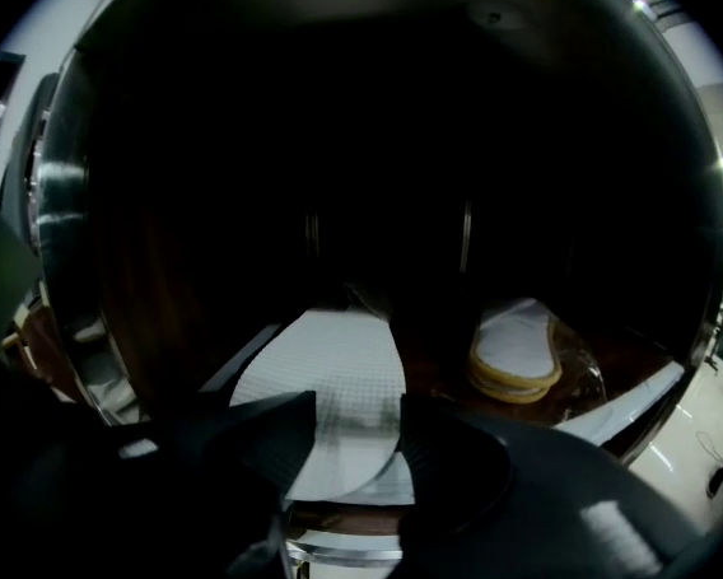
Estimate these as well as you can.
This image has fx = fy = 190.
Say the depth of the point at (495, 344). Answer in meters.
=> 0.149
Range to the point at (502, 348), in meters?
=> 0.141
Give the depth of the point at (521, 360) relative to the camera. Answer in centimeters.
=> 12.0
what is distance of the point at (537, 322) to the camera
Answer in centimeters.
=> 15.8
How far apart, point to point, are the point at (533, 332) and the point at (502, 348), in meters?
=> 0.044
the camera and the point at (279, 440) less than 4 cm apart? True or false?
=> False.
